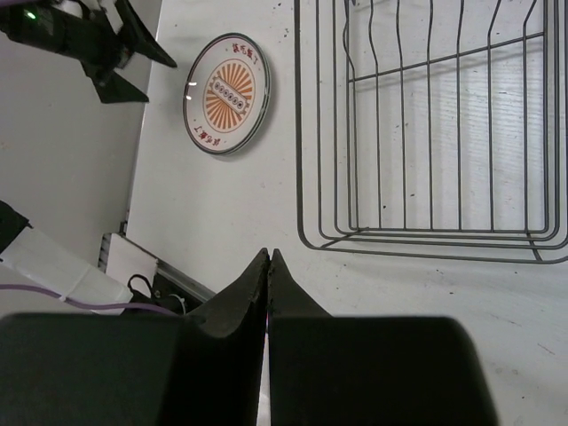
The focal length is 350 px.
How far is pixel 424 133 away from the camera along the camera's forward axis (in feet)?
1.367

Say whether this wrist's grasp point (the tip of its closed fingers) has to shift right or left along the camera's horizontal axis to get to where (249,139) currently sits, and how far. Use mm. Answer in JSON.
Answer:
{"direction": "left", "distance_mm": 50}

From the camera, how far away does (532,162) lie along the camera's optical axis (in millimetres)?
354

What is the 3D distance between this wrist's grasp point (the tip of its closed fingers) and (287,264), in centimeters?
39.3

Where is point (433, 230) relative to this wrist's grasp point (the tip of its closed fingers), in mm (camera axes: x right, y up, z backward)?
(184, 2, -263)

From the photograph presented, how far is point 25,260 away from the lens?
1.458 feet

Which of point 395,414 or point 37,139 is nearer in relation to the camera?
point 395,414

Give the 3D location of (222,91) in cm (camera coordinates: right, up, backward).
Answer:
(-10.9, 22.3, -61.2)

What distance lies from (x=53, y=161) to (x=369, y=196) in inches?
26.13

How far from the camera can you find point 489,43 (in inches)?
14.69

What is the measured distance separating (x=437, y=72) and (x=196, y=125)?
0.422 meters

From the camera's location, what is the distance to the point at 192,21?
665mm

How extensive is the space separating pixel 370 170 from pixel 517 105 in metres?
0.173

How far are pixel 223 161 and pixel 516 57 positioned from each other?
44.3 centimetres

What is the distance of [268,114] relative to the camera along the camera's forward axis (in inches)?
21.97

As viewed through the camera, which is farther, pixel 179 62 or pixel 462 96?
pixel 179 62

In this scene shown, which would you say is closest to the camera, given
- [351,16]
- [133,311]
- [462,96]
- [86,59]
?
[462,96]

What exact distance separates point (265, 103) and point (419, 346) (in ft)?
1.828

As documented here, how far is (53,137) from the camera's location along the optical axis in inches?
28.05

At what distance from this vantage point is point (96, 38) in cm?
50.0

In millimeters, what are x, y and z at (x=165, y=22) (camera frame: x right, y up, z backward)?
(-247, 406, -715)

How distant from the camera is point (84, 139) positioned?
76.3 centimetres

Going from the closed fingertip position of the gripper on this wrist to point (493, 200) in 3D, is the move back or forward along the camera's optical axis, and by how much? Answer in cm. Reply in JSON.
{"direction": "forward", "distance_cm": 22.6}

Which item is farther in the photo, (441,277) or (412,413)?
(441,277)

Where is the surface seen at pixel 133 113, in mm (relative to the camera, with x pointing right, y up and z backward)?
(-363, 254, -833)

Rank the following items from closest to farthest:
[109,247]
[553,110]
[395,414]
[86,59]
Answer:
[395,414]
[553,110]
[86,59]
[109,247]

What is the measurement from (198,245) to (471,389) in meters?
0.658
